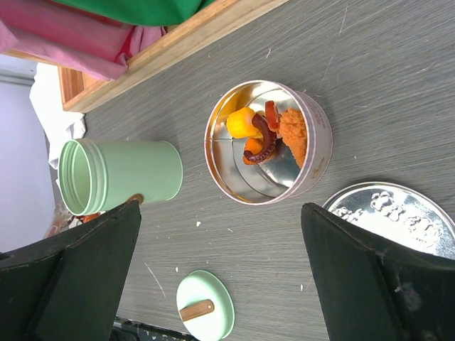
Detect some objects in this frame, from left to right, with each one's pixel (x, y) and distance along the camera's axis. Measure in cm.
- white cloth: [59, 126]; 70.6 cm
- pink cloth: [62, 35]; 37.1 cm
- wooden tray: [81, 92]; 57.0 cm
- light green lid: [200, 285]; 42.8 cm
- yellow toy corn: [239, 125]; 34.4 cm
- round metal tin: [278, 179]; 35.4 cm
- silver metal lid: [402, 215]; 27.1 cm

